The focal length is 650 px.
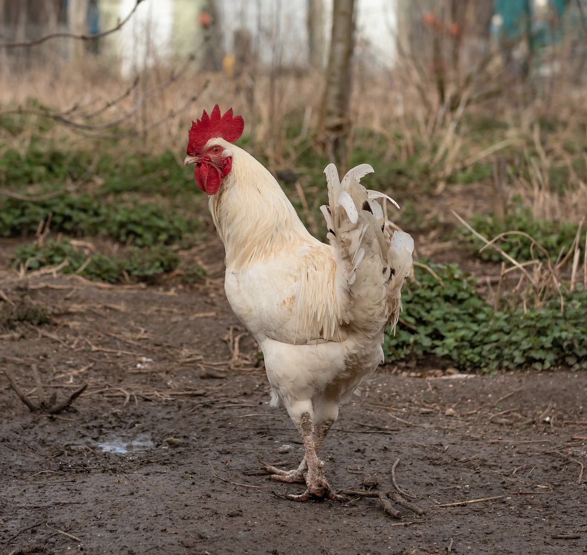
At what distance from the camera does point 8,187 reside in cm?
821

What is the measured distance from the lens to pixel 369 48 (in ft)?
40.4

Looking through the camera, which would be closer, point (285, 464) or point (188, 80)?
point (285, 464)

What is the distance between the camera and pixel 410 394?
4742mm

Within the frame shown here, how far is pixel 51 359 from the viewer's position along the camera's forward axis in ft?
16.2

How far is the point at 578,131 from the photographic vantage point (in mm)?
11344

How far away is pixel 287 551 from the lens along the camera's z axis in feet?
8.98

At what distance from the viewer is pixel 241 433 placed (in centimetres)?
417

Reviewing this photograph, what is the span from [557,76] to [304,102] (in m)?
5.07

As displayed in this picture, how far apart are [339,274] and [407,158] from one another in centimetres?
684

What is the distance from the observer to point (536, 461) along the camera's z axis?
148 inches

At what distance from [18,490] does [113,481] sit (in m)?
0.46

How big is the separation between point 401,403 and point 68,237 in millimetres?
4381

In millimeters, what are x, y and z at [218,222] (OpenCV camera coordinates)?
(-427, -314, 3689)

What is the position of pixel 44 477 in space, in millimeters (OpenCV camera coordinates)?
(-1326, 1065, 3449)

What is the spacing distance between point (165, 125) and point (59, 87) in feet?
10.8

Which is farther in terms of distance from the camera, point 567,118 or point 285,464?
point 567,118

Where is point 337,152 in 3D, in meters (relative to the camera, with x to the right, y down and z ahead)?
(0.61, -1.72, 8.91)

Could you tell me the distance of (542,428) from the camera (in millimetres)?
4238

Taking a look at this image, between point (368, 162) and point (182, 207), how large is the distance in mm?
2553

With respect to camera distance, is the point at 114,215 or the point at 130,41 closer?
the point at 114,215

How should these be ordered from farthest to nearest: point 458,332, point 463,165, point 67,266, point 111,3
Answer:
1. point 111,3
2. point 463,165
3. point 67,266
4. point 458,332

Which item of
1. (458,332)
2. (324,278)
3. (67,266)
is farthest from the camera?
(67,266)
